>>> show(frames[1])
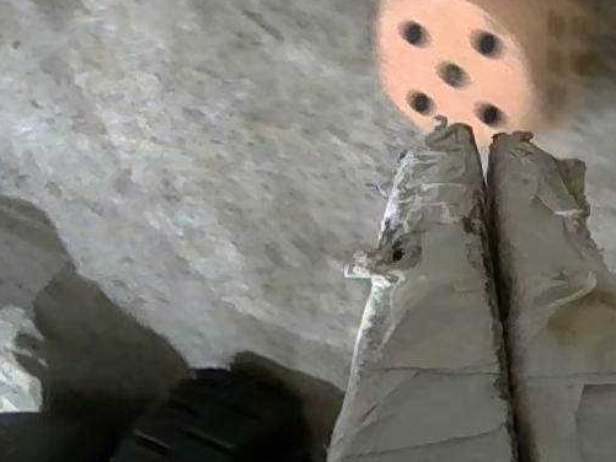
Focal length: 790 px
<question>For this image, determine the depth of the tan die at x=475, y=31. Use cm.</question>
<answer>Approximately 20.2 cm.</answer>
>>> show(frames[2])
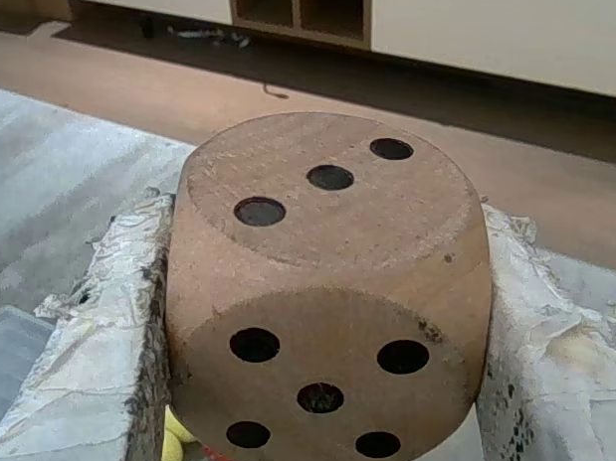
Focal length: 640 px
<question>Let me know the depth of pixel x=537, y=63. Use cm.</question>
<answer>Approximately 129.8 cm.</answer>
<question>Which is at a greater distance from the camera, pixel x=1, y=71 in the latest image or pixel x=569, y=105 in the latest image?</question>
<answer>Pixel x=1, y=71 in the latest image.</answer>
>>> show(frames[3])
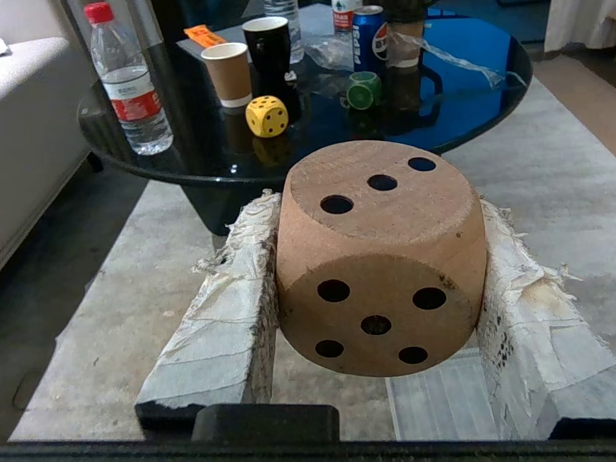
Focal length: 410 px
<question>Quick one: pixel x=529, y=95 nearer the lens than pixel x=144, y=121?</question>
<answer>No.</answer>
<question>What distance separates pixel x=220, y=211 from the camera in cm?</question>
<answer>Approximately 109.9 cm.</answer>
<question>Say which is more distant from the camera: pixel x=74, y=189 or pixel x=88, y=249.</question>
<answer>Pixel x=74, y=189.</answer>
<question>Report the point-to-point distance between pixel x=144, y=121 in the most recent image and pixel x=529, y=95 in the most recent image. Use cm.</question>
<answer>Approximately 149.8 cm.</answer>
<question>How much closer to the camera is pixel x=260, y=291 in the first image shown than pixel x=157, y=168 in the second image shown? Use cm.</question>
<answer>89.9 cm.</answer>
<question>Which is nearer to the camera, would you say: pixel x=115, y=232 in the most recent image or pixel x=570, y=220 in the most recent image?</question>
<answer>Pixel x=570, y=220 in the most recent image.</answer>
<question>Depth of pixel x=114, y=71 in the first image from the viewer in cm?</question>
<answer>Approximately 37.1 cm.</answer>
